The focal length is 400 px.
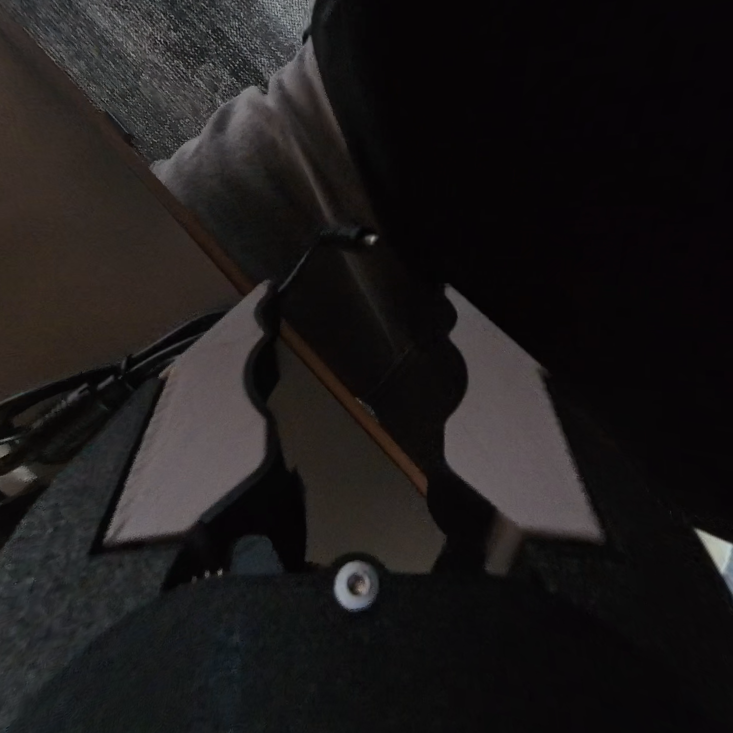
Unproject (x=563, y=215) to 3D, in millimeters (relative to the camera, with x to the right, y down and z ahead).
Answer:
(69, -55, 138)

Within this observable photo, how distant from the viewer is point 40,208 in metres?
0.167

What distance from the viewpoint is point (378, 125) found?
17.7 cm

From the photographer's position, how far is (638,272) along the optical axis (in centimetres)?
13.3

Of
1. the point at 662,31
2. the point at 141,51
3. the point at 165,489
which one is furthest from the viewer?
the point at 141,51

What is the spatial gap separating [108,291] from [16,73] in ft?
0.344

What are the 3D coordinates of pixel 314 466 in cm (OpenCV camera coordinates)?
(-2.2, 4.0, 17.4)

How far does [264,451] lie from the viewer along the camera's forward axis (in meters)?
0.076

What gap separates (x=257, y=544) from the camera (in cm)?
6.2

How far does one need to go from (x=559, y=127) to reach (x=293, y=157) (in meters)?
0.201

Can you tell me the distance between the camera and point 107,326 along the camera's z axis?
0.562 ft

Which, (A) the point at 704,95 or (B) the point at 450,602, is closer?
(B) the point at 450,602

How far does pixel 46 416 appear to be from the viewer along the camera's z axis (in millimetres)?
145

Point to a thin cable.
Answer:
(298, 265)

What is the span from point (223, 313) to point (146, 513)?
0.110m

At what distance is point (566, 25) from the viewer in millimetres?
103

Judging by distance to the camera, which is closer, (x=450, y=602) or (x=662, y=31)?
(x=450, y=602)

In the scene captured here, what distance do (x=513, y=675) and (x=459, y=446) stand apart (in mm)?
35
